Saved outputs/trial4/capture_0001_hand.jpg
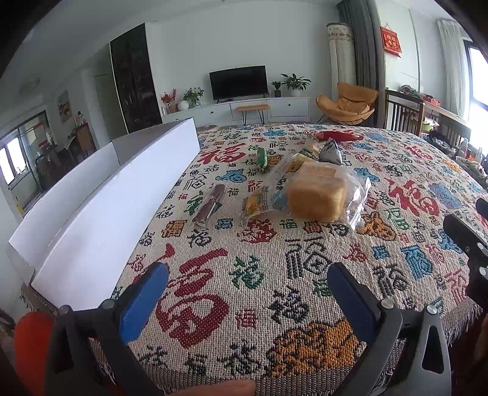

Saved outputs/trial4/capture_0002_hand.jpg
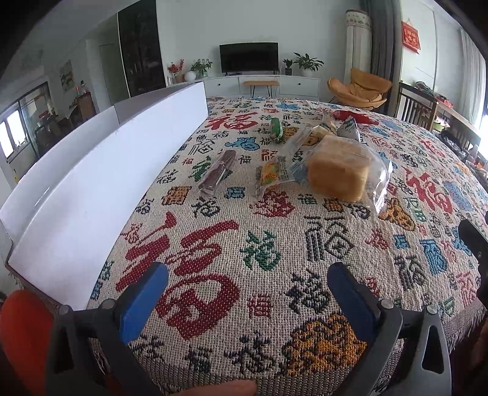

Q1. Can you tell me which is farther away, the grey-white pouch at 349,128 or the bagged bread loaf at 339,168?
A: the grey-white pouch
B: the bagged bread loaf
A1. A

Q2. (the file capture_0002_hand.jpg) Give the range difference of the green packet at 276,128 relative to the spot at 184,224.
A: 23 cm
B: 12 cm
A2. B

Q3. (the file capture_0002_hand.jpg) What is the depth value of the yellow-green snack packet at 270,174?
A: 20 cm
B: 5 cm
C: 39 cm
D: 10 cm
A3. A

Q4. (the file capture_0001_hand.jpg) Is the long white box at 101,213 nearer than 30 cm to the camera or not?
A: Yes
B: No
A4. A

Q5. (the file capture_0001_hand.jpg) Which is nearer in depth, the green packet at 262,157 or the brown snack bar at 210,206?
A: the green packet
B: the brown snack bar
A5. B

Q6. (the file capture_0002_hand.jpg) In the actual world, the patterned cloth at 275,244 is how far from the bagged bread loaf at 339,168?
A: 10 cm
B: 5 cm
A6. A

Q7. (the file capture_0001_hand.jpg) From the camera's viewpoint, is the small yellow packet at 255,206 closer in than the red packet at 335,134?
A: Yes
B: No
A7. A

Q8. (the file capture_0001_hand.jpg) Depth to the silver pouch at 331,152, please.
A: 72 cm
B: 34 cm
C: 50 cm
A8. B

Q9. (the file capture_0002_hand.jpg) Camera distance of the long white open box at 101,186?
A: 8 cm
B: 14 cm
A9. B

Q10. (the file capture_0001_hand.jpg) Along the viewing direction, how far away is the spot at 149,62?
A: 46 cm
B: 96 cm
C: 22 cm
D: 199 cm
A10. D

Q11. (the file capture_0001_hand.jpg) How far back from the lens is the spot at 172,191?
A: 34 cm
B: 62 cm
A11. A

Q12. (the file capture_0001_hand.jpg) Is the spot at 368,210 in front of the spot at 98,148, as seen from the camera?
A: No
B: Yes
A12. B

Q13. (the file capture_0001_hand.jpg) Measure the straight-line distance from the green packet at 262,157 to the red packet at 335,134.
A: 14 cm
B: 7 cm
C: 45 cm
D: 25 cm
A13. D

